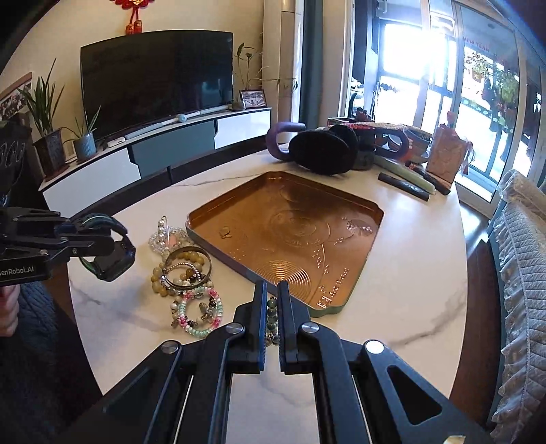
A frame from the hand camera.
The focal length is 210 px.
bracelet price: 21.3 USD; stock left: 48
Q: How far does the camera sit from pixel [442, 315]? Use cm.
A: 19.0 cm
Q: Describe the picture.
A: Black gripper arms reach over a white marble-look table holding a brown tray and some beaded jewelry, with a TV and a bright glass door in the background.
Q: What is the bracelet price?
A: 21.3 USD
Q: Give me the range from the camera to the white marble desk at [403, 260]. Use cm.
A: 26.9 cm
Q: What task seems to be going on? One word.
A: Sorting
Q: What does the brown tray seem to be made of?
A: It seems to be made of wood.
